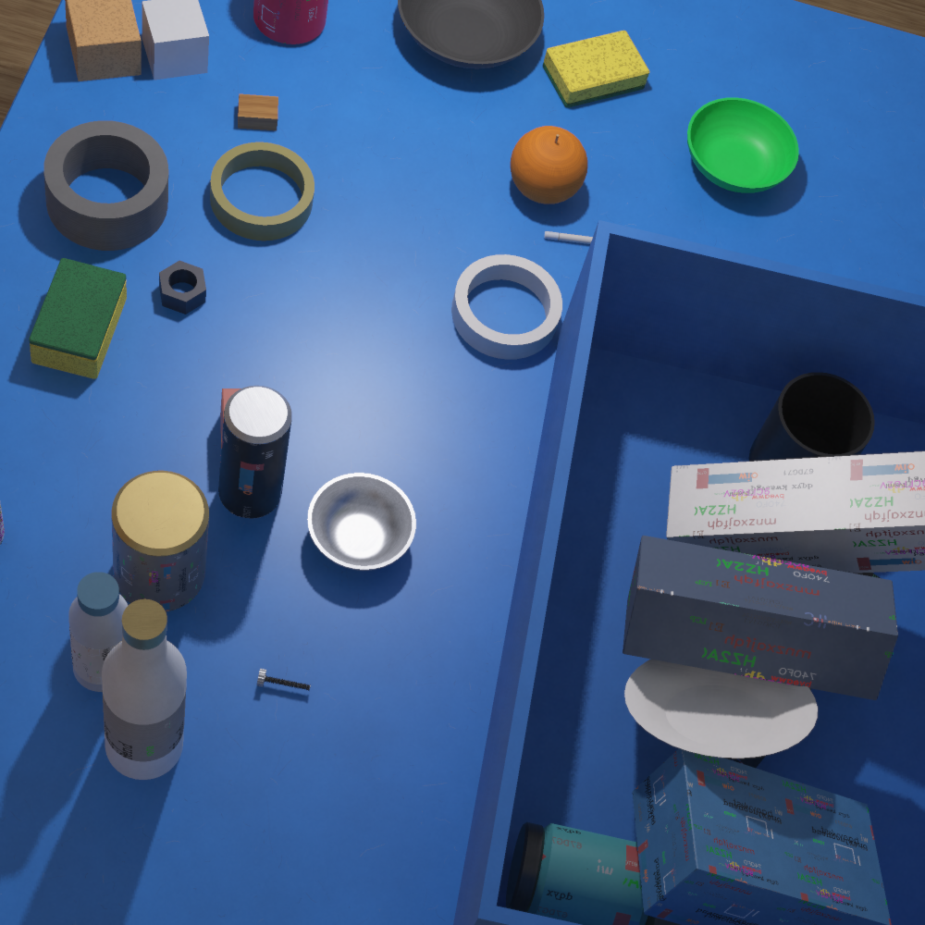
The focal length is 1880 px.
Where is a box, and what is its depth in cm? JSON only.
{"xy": [760, 618], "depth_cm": 140.3}
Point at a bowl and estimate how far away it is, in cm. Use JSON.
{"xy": [474, 29], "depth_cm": 186.7}
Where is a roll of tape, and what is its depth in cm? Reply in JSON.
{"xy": [113, 154], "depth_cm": 170.5}
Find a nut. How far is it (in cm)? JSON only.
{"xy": [183, 276], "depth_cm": 166.5}
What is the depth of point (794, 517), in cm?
148.8
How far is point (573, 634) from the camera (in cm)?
155.7
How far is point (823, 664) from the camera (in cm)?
141.9
